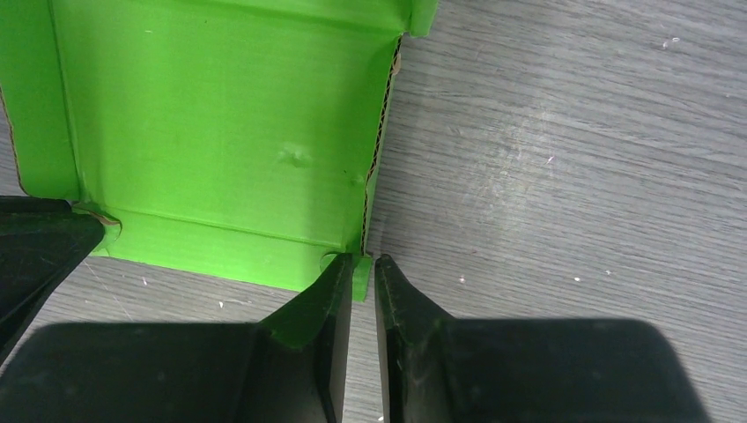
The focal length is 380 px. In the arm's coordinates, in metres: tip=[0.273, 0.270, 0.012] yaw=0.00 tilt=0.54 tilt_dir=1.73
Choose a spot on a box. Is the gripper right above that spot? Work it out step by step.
Box: pixel (195, 107)
Going straight down, the gripper lands at: (361, 260)
Offset right in the picture ≈ -0.058 m
Offset up in the picture ≈ 0.058 m
Picture right, in the arm's axes = (cos(yaw), sin(yaw)) = (cos(0.00), sin(0.00)) = (1.000, 0.000)
Picture up, in the arm's axes = (-sin(yaw), cos(yaw)) = (0.000, 1.000)
Move = offset right · picture right + offset up · picture up = -0.058 · (1.000, 0.000) + 0.058 · (0.000, 1.000) = (-0.058, 0.058) m
Target = tip + move = (0.273, 0.270) + (-0.058, 0.058) = (0.215, 0.328) m
Length of the move = √((-0.058)² + 0.058²) = 0.082 m
Lined up (within 0.02 m)? 0.082 ≥ 0.02, so no
